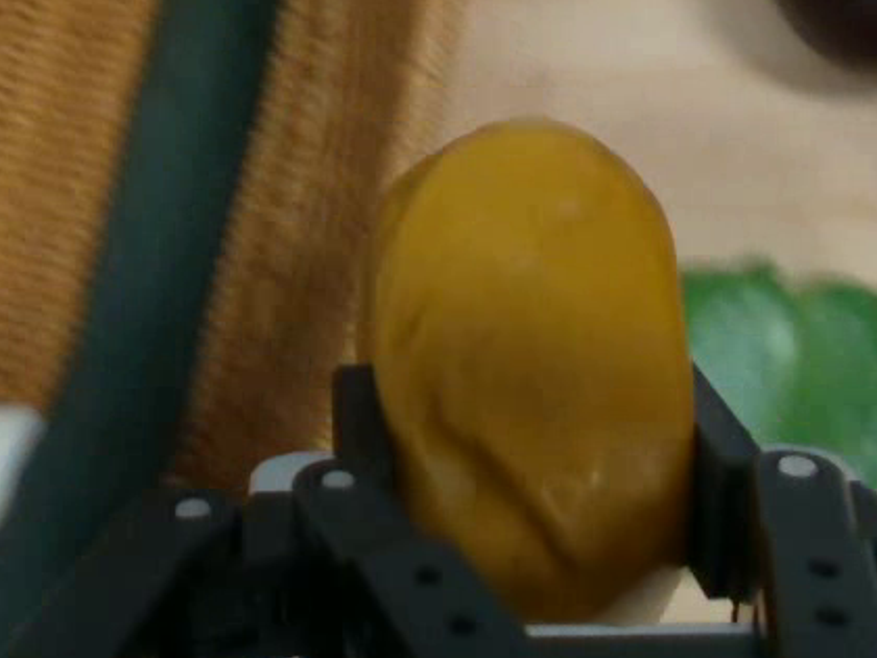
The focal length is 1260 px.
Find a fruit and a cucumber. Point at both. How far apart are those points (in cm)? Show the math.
Fruit: pixel (531, 364), depth ≈ 16.0 cm
Cucumber: pixel (166, 224), depth ≈ 32.2 cm
Difference across the image ≈ 7.0 cm
Depth difference = 32.2 − 16.0 = 16.2 cm
Total distance = √(difference across the image² + depth difference²) = √(7.0² + 16.2²) = 17.6 cm
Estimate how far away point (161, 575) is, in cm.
12.7
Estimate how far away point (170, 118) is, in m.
0.33
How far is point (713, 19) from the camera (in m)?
0.37
